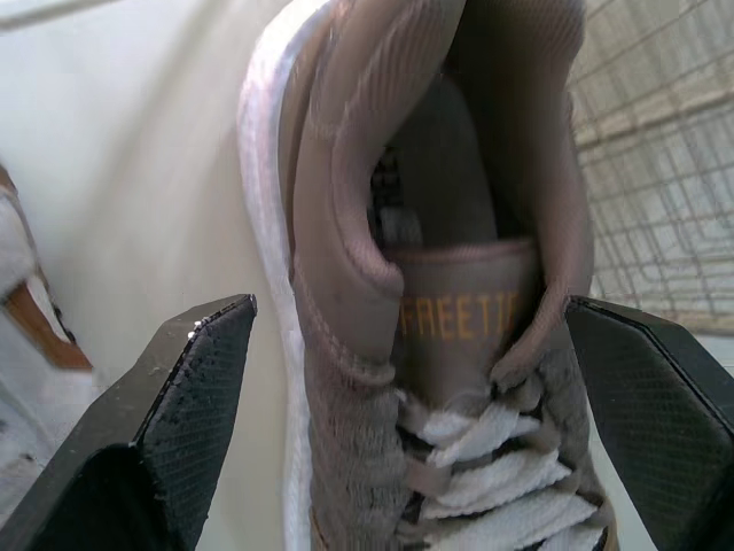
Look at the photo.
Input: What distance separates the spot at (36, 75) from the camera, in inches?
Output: The spot at (36, 75) is at a depth of 5.5 inches.
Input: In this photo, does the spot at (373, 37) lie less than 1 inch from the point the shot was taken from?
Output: no
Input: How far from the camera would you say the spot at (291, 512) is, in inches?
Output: The spot at (291, 512) sits 6.5 inches from the camera.
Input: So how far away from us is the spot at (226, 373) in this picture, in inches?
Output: The camera depth at the spot at (226, 373) is 3.2 inches.
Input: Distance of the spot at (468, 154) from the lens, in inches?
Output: The distance from the camera to the spot at (468, 154) is 4.2 inches.
